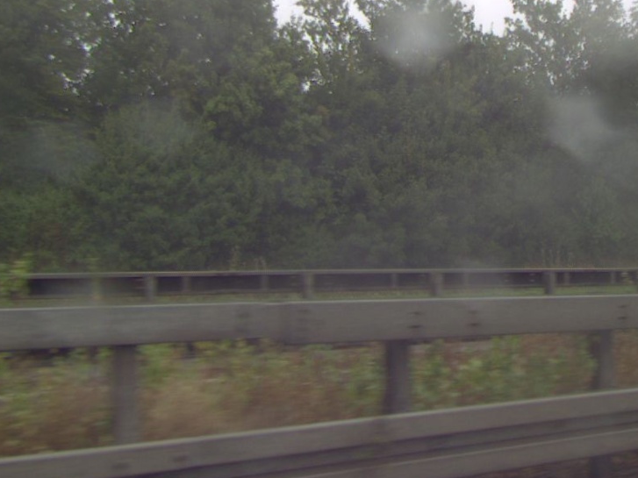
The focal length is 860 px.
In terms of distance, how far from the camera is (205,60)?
32.2 metres

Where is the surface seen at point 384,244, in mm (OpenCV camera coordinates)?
(2421, 174, 31124)

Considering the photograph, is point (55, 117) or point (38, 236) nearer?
point (38, 236)

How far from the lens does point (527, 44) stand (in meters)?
42.9

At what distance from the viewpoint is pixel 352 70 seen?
32060 mm

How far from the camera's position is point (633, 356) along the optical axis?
5.70 meters

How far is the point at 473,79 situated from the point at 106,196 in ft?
57.4

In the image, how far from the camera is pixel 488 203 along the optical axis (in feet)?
108

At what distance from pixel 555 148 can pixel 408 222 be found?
860 cm

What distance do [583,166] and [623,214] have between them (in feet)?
10.7

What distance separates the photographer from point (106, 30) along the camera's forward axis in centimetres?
3177

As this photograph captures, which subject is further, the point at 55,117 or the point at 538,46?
the point at 538,46

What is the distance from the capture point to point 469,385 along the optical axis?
4849mm

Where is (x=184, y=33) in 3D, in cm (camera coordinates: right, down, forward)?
(-485, -721, 3193)

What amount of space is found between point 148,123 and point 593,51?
832 inches

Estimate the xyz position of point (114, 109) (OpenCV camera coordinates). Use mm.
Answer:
(-6820, -4216, 29734)

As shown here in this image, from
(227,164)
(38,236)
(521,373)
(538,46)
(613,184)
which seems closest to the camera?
(521,373)

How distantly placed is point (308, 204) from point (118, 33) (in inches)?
357

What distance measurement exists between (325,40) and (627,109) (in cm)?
1451

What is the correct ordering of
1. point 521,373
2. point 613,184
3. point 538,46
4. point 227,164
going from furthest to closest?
point 538,46, point 613,184, point 227,164, point 521,373

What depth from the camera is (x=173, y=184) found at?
2811cm

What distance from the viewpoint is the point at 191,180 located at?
28.1m
